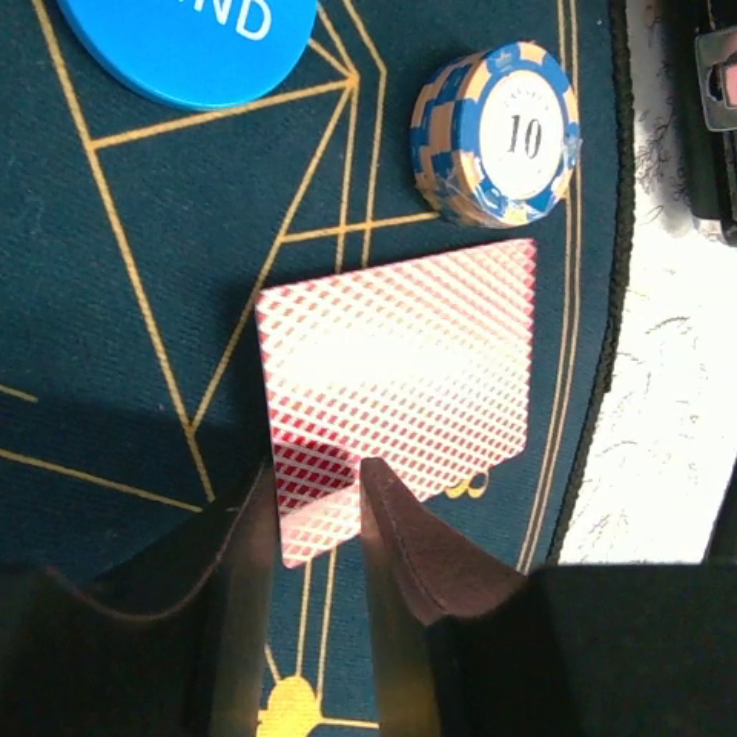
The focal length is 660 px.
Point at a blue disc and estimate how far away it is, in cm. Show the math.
Position in the image: (203, 54)
Edge pixels: (92, 54), (300, 54)
Apparent size = 300 - 92 = 208 px
Physical size ≈ 3.9 cm
Distance from the camera = focal length · physical size / apparent size = 660 · 3.9 / 208 = 12.4 cm
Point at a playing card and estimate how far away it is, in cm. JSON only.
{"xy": [392, 341], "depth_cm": 15.3}
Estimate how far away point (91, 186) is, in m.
0.118
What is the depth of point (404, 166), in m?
0.154
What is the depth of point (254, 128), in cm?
13.2
